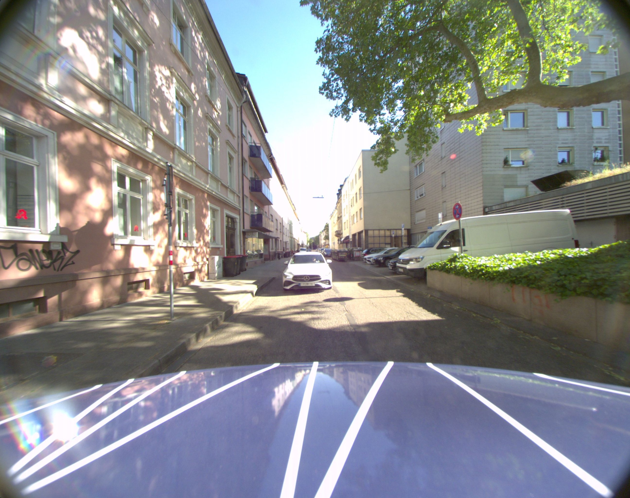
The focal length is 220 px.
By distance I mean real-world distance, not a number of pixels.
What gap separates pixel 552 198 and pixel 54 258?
19132 millimetres

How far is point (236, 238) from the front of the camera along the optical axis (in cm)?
1458

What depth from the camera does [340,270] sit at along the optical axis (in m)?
16.1

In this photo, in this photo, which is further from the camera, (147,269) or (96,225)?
(147,269)

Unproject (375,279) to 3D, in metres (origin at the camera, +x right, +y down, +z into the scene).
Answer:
(3.22, 1.49, 11.99)

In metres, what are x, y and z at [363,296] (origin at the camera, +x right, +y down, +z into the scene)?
(1.67, 1.55, 7.75)

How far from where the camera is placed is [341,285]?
986cm

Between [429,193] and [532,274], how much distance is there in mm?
21360

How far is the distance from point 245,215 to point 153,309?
1130 cm

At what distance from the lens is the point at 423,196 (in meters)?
25.2

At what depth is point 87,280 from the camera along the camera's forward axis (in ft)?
15.6

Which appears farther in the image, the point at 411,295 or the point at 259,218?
the point at 259,218

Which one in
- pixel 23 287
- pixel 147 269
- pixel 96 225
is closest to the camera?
pixel 23 287

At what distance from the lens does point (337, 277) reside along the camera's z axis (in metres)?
12.7

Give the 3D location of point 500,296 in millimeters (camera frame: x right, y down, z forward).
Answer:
(4159, 1006, 4991)

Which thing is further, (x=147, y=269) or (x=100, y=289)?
(x=147, y=269)

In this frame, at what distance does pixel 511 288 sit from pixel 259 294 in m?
7.40

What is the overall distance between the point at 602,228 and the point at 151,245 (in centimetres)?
1879

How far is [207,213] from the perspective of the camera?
10427mm

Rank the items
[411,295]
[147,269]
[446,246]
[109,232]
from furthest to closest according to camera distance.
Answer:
[446,246]
[411,295]
[147,269]
[109,232]

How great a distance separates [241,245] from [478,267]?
13.0 m

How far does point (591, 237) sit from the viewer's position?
1077cm

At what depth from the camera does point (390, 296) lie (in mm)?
7625
